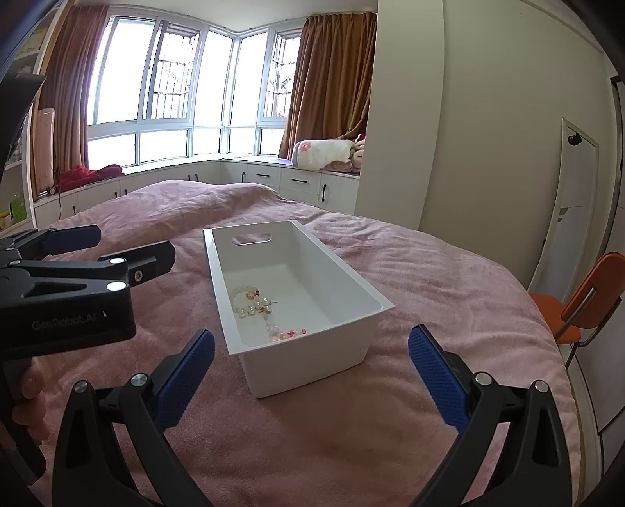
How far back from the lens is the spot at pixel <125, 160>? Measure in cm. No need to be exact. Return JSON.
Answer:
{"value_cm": 167}
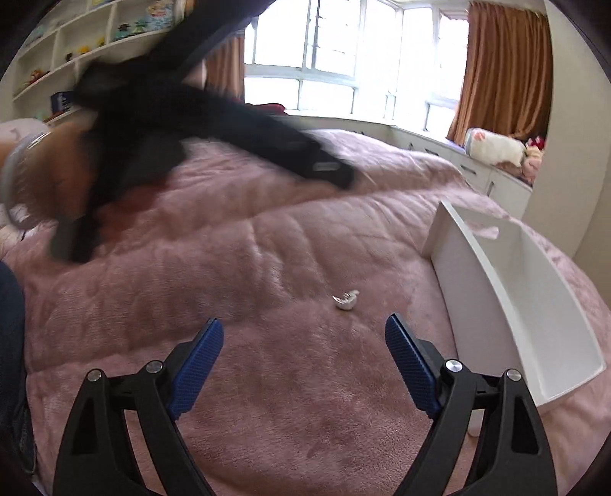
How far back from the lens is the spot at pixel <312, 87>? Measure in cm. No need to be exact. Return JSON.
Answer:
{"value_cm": 198}
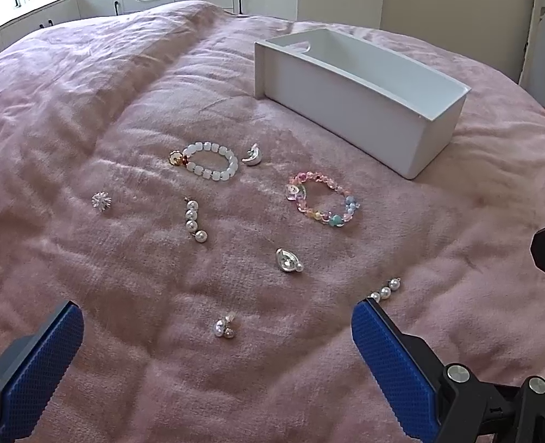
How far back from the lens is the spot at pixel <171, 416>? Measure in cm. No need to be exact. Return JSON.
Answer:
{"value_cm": 21}
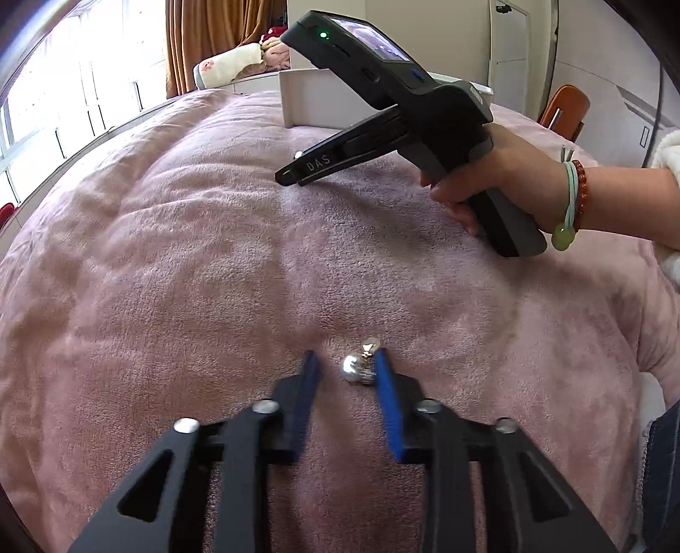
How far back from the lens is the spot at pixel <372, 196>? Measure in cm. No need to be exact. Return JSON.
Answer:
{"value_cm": 20}
